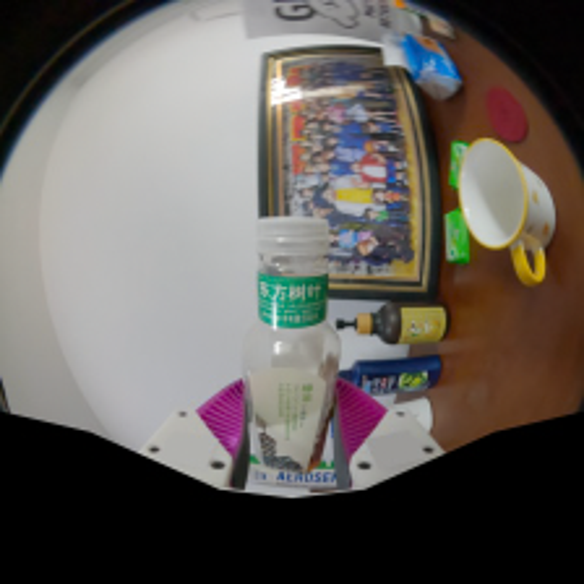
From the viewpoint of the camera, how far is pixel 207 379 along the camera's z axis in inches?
23.64

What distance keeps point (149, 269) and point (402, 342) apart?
0.62 m

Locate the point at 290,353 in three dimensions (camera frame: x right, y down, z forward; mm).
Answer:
(-1, 26, 94)

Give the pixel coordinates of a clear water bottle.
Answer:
(288, 366)

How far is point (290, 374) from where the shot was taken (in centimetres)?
9.3

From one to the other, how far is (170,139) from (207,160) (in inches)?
6.23

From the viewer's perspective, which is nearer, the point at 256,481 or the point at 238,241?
the point at 256,481

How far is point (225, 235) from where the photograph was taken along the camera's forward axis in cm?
49.1

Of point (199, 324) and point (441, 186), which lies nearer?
point (441, 186)

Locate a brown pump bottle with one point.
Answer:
(410,324)

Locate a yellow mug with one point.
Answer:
(501, 204)

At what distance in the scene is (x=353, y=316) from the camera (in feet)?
1.65

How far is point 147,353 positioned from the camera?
604 mm

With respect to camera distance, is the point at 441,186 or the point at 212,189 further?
the point at 212,189

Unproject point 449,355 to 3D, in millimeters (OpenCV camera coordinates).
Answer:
(268, 112, 310)

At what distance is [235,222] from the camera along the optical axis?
0.48 meters

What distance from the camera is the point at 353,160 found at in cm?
35.4

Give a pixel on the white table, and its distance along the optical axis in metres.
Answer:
(118, 235), 0.519 metres

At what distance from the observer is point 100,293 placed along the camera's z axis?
574 millimetres

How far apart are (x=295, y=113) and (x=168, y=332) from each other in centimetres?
63.8

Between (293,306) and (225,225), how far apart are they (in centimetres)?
44.6
